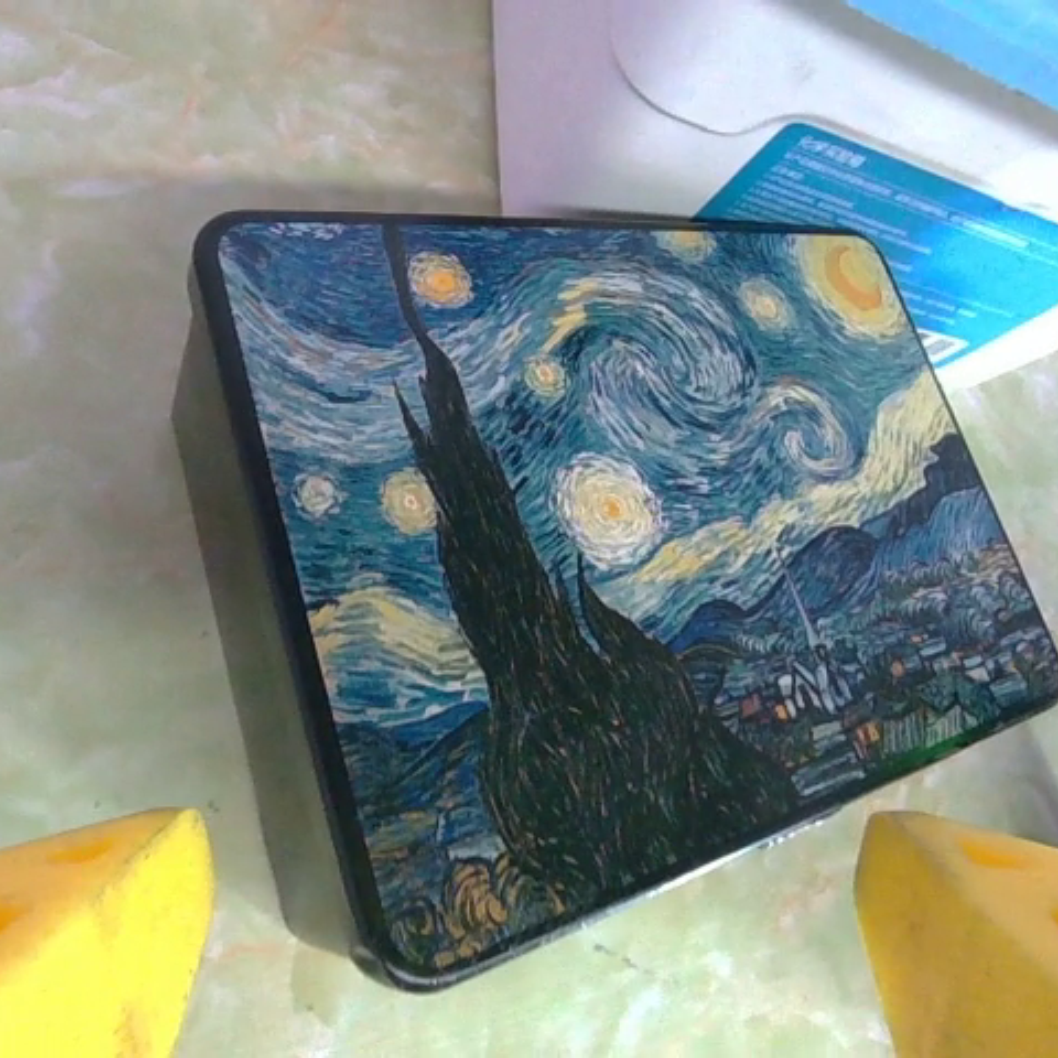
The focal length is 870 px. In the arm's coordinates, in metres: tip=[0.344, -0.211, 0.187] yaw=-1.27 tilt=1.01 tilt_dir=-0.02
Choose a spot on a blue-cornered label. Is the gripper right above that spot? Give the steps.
Blue-cornered label: pixel (979, 265)
Going straight down, the gripper lands at: (331, 846)
Gap right in the picture ≈ 0.227 m
Gap up in the picture ≈ 0.222 m
Picture right, in the arm's axes = (cos(yaw), sin(yaw)) = (cos(-1.27), sin(-1.27)) = (0.296, -0.955)
Picture up, in the arm's axes = (-sin(yaw), cos(yaw)) = (0.955, 0.296)
Move = gap right × picture right + gap up × picture up = 0.227 × (0.296, -0.955) + 0.222 × (0.955, 0.296) = (0.279, -0.151) m
Goal = tip + move = (0.344, -0.211) + (0.279, -0.151) = (0.623, -0.362) m
Length of the move = √(0.279² + (-0.151)²) = 0.317 m
Lined up (within 0.02 m)? 0.317 ≥ 0.02, so no
